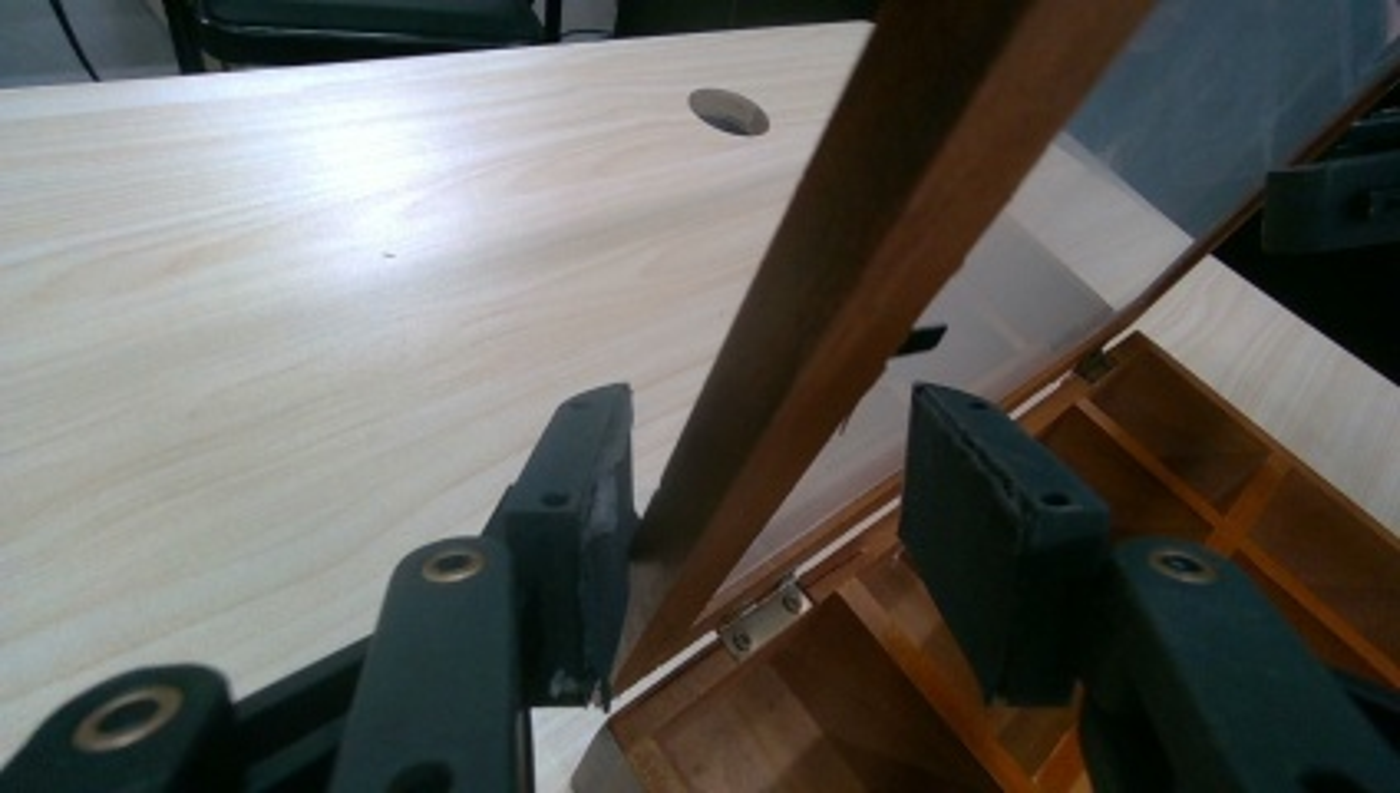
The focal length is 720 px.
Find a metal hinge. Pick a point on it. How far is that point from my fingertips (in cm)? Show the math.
Where the fingertips would meet: pixel (761, 444), depth ≈ 11.4 cm
Metal hinge: pixel (774, 612), depth ≈ 16.8 cm
Ahead = object depth - fingertip depth = 16.8 - 11.4 = 5.4 cm
Right of the fingertips ≈ 0.8 cm
Down from the fingertips ≈ 4.3 cm
Total distance = √(ahead² + right² + down²) = √(5.4² + 0.8² + 4.3²) = 6.9 cm
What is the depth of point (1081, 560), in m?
0.072
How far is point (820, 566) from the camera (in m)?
0.175
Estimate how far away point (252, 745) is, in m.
0.062
